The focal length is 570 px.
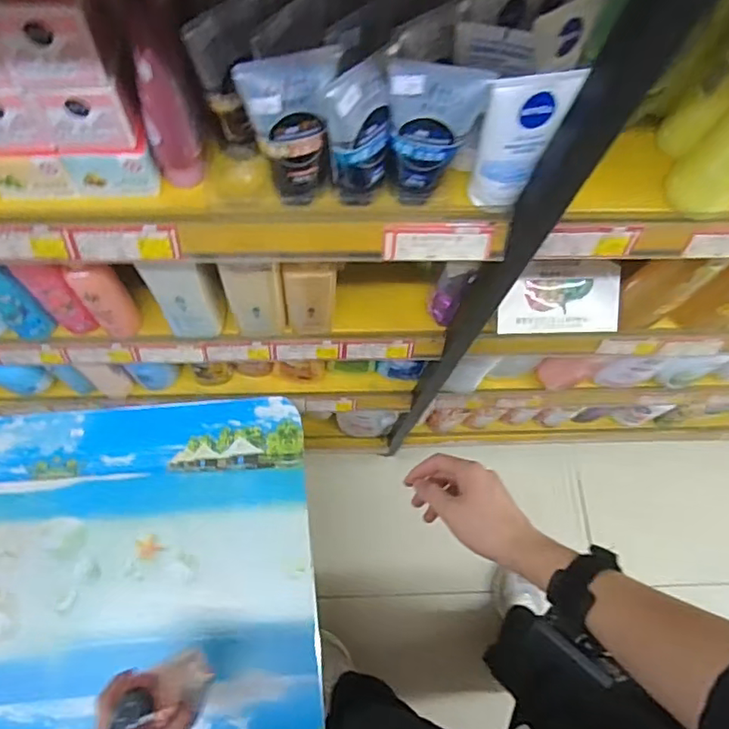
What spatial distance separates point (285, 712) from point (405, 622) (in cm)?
52.3

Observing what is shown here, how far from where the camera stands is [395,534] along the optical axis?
1.374 meters

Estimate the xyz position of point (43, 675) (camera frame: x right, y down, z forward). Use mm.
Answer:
(-478, 463, 823)

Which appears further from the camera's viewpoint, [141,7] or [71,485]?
[71,485]

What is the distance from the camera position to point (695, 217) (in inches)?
21.22

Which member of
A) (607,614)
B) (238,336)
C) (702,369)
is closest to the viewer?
(607,614)

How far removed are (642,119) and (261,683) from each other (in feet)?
2.887

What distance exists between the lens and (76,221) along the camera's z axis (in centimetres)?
49.3

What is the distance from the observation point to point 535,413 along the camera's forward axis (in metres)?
1.402

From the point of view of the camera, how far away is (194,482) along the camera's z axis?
954mm

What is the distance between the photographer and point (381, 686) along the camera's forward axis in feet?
4.130

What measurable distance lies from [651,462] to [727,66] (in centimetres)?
123.5

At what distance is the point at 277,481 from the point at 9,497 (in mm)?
438

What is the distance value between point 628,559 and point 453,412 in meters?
0.696

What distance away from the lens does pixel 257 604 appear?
89.7 cm

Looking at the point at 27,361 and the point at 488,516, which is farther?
the point at 27,361

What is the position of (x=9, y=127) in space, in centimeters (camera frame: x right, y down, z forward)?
(-27.3, -18.2, 42.3)

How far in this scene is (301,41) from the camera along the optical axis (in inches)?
17.08

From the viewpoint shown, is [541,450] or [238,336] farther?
[541,450]

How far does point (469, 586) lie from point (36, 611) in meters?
0.876

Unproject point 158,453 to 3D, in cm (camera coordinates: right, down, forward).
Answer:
(-35.4, 15.2, 95.9)

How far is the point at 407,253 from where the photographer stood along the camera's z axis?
0.538 m

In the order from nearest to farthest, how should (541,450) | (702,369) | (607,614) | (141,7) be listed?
(141,7) < (607,614) < (702,369) < (541,450)
